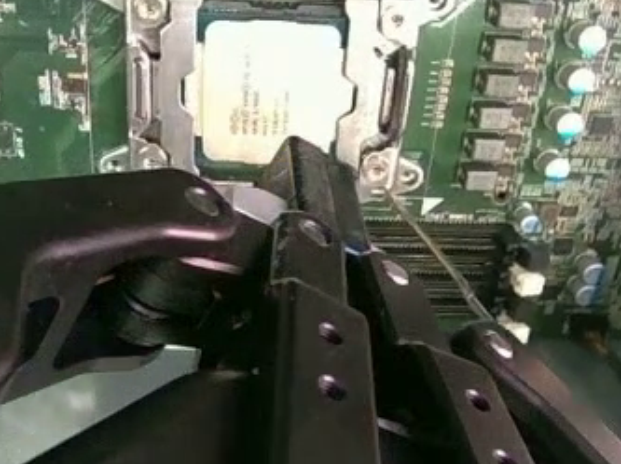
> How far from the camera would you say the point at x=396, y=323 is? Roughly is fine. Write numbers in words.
Eleven centimetres
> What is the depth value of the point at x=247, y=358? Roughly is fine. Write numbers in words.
Ten centimetres
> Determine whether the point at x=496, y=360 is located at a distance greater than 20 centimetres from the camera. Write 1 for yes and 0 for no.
0
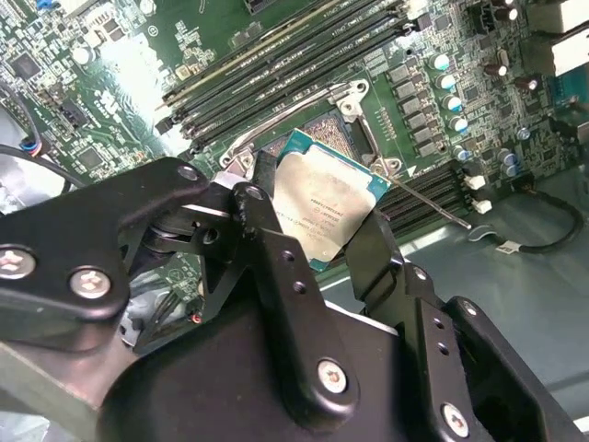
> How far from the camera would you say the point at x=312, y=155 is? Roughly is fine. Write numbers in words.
Fourteen centimetres
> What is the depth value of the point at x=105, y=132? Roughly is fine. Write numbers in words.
Twenty-three centimetres
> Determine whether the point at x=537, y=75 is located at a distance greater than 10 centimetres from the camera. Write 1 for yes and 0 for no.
1
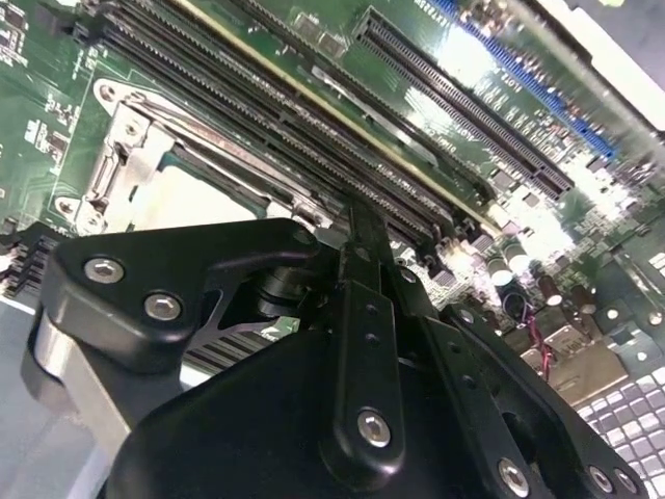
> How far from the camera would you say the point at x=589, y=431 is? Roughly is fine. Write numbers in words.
Nine centimetres
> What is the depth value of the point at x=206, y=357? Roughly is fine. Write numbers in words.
Twenty-one centimetres
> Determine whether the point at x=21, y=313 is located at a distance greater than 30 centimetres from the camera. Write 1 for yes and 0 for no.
0
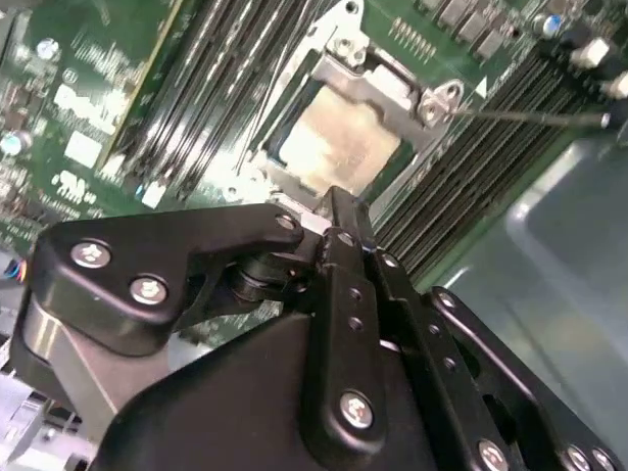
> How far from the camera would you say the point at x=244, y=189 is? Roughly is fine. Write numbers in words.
Twenty centimetres
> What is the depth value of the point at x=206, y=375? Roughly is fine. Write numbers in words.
Six centimetres
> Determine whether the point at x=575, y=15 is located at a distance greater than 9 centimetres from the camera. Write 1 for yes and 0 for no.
1
